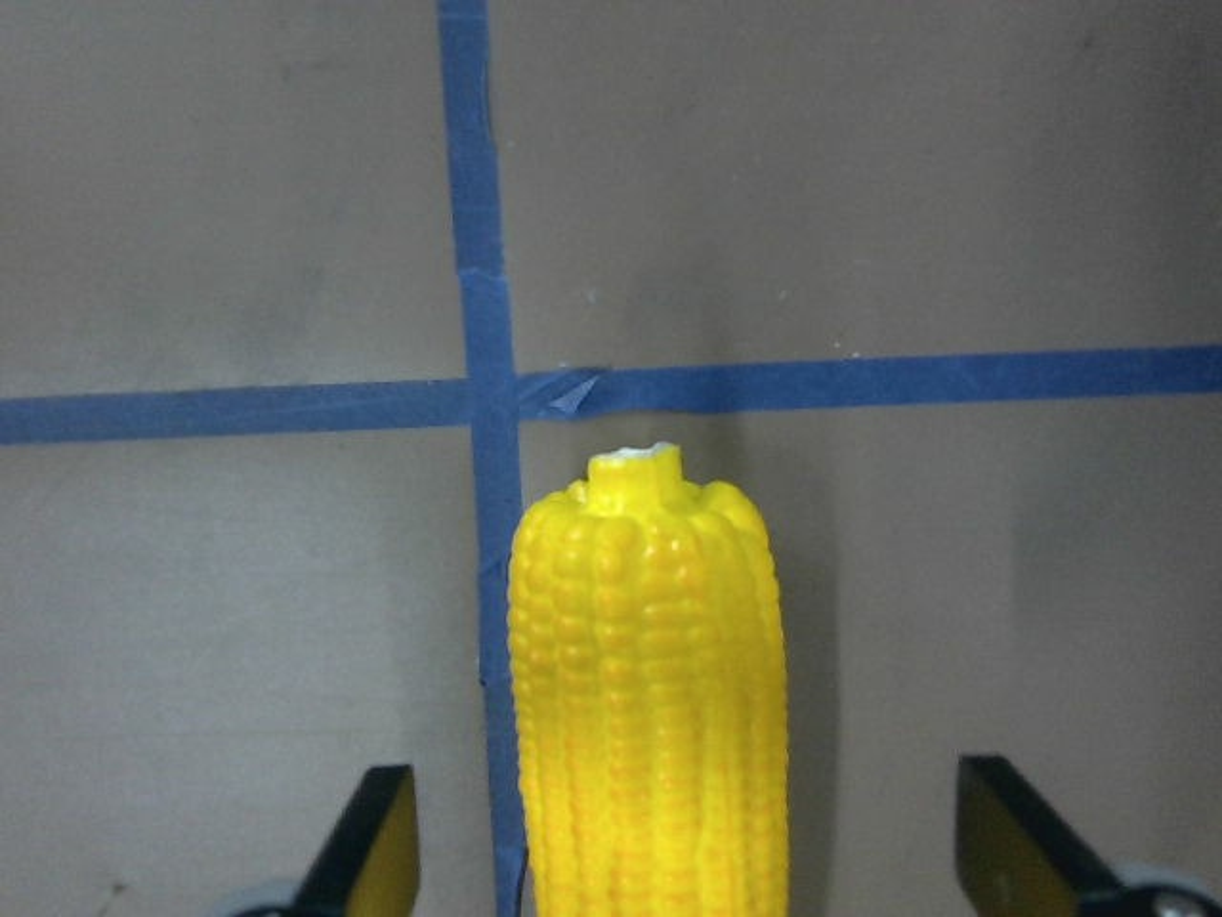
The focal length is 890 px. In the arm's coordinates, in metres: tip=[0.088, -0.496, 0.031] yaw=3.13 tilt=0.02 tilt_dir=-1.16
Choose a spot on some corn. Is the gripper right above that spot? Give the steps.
Corn: at (646, 644)
Where the gripper would land: (681, 780)
Error right in the picture ≈ -0.005 m
Error up in the picture ≈ 0.029 m
Picture right, in the arm's axes = (cos(yaw), sin(yaw)) = (cos(3.13), sin(3.13)) = (-1.000, 0.012)
Picture up, in the arm's axes = (-sin(yaw), cos(yaw)) = (-0.012, -1.000)
Move = error right * picture right + error up * picture up = -0.005 * (-1.000, 0.012) + 0.029 * (-0.012, -1.000) = (0.005, -0.029) m
Goal = tip + move = (0.088, -0.496) + (0.005, -0.029) = (0.093, -0.525) m
Distance to move = sqrt(0.005^2 + (-0.029)^2) = 0.029 m
Lined up (within 0.02 m)? 0.029 >= 0.02, so no
